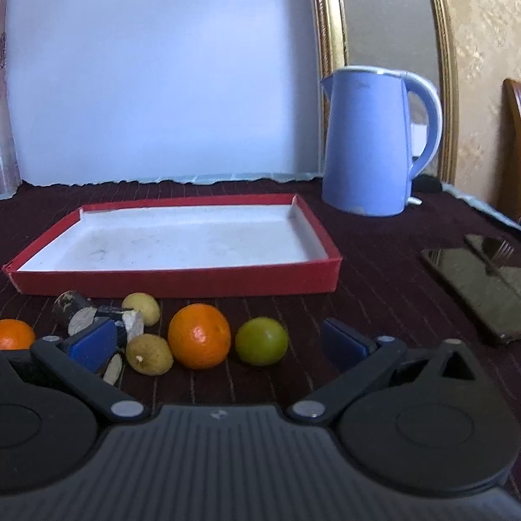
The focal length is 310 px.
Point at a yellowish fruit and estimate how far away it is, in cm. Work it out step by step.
Location: (142, 302)
Endpoints: (128, 295), (159, 319)
Apparent size = sqrt((159 - 128)^2 + (319 - 295)^2) = 39 px
Physical size ≈ 3.0 cm
Distance from the camera = focal length * physical size / apparent size = 310 * 3.0 / 39 = 23.8 cm
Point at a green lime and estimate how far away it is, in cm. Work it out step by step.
Location: (262, 340)
Endpoints: (234, 341), (288, 341)
Apparent size = 288 - 234 = 54 px
Physical size ≈ 3.4 cm
Distance from the camera = focal length * physical size / apparent size = 310 * 3.4 / 54 = 19.5 cm
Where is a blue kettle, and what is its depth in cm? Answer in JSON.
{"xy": [370, 171], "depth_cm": 42.5}
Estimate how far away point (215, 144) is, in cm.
95.0
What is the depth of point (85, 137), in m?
1.026
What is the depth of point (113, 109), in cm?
96.4
